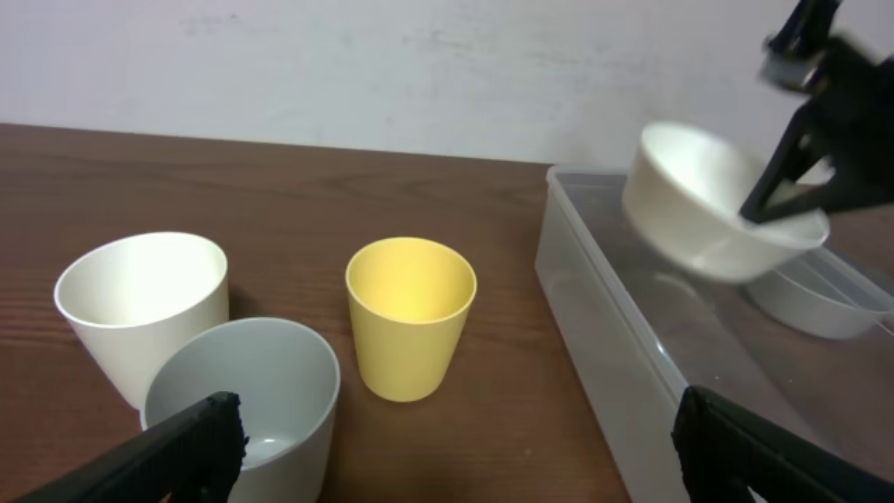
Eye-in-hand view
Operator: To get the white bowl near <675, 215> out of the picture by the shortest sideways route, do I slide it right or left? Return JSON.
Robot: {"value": "right"}
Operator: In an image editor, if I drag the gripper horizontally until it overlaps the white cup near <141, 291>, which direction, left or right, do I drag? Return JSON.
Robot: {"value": "left"}
